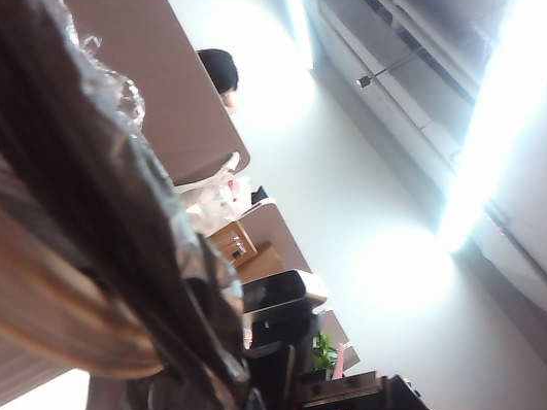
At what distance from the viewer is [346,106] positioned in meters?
5.91

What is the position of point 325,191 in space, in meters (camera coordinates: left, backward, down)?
(-0.591, -5.348, -0.160)

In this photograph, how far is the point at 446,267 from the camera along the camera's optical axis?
4.87 meters

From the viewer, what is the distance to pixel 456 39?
422.6cm

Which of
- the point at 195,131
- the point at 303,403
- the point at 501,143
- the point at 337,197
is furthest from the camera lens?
the point at 337,197

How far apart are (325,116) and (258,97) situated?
906 mm

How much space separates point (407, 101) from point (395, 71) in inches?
16.26

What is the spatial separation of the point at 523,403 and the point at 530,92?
3008mm

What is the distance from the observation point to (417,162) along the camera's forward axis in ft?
17.45

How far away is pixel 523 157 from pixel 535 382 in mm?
2339

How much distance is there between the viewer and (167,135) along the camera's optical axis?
84.4 centimetres

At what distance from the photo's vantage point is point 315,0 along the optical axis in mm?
5630

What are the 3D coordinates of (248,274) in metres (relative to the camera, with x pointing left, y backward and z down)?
(0.071, -1.336, 0.200)

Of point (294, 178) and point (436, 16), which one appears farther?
point (294, 178)

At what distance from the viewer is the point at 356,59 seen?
17.539 ft

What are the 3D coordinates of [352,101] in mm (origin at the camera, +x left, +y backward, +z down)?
(-1003, -5931, -1308)

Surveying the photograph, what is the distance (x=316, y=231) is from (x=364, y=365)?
1.48 metres

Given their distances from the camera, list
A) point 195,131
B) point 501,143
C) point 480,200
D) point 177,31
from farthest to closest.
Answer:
point 480,200
point 501,143
point 195,131
point 177,31

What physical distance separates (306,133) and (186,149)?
4945mm

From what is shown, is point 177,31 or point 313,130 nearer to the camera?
point 177,31

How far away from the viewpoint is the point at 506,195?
3.73 m

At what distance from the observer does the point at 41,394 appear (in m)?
0.51

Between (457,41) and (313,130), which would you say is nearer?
(457,41)
